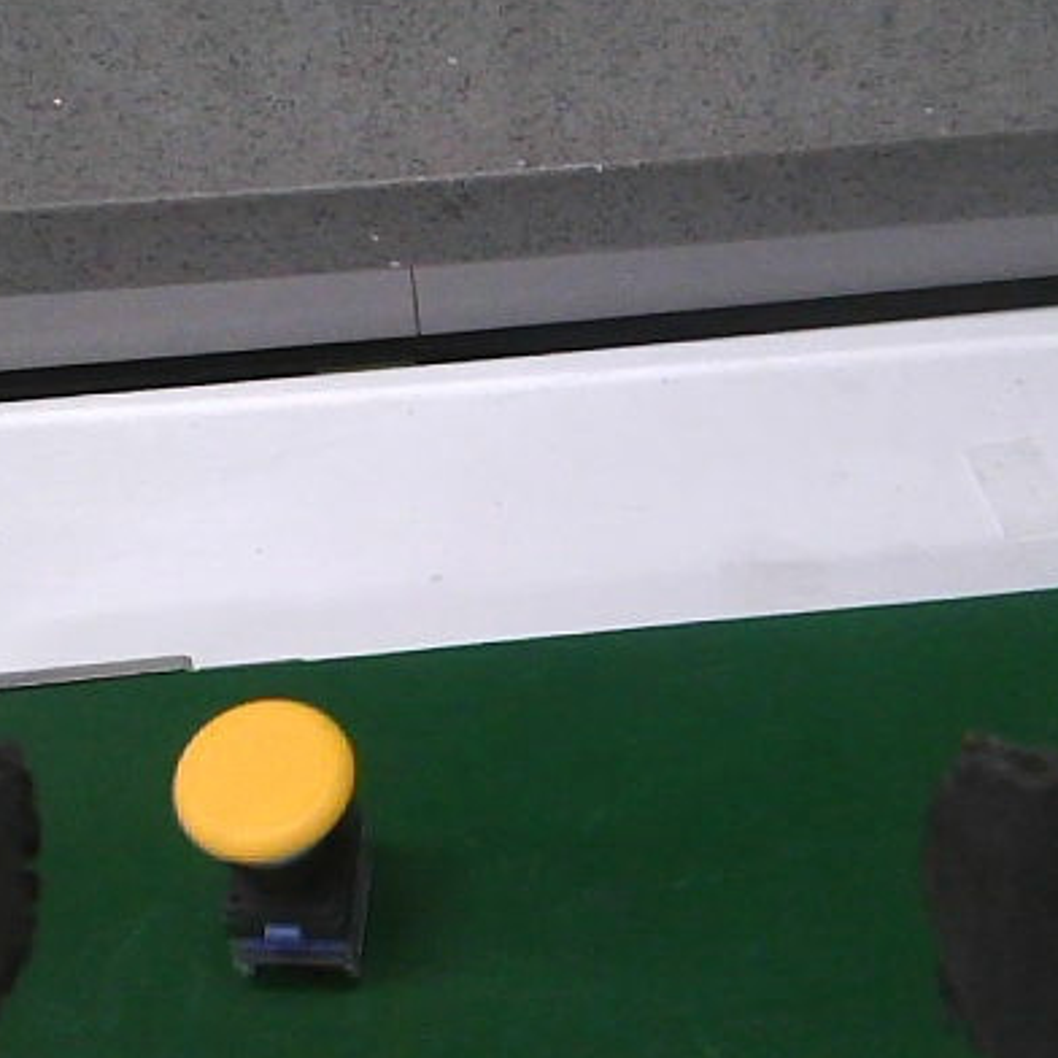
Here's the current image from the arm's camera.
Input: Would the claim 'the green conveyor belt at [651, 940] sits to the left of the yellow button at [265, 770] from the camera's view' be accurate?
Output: no
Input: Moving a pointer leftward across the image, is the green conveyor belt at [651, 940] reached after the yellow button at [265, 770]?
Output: no
